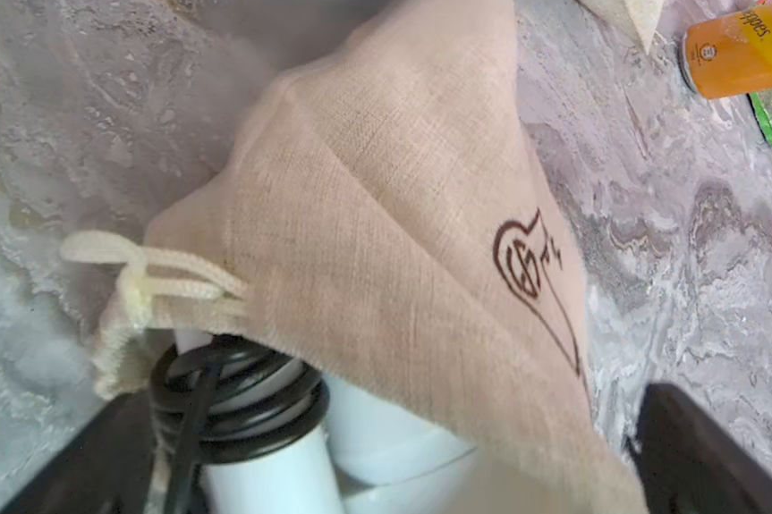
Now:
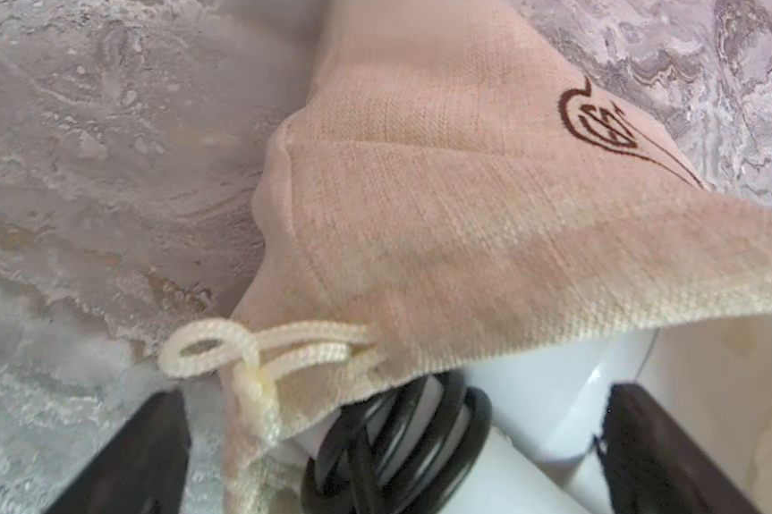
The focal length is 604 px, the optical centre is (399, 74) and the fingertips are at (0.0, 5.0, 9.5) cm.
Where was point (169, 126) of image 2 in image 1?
[192, 154]
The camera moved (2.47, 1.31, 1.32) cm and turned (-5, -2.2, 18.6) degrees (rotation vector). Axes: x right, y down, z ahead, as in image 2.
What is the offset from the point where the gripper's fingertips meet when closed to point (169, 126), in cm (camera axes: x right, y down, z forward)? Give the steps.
Match in image 1: (192, 154)
Lens distortion: small
Corrected for the turn = (192, 154) rotated by (5, 2.2, -18.6) degrees = (246, 158)
Shift in x = 246 - 169 = 77 px
Pixels from centre = 246 - 399 = -153 px
Depth = (focal length · move right - pixels from centre · move ahead) / shift = (604 · 2.47 - (-153) · 1.32) / 77 = (1491.88 - (-201.96)) / 77 = 1693.84 / 77 = 22.0 cm
Right of the camera = (x - centre x) · depth / focal length = (169 - 399) · 22.0 / 604 = -8.4 cm
Down from the camera = (y - centre y) · depth / focal length = (126 - 74) · 22.0 / 604 = 1.9 cm
From the fingertips = (right, down, depth) - fingertips = (-8.4, 1.9, 22.0) - (0.0, 5.0, 9.5) = (-8.4, -3.1, 12.5) cm
Is that point where the fingertips would close? no
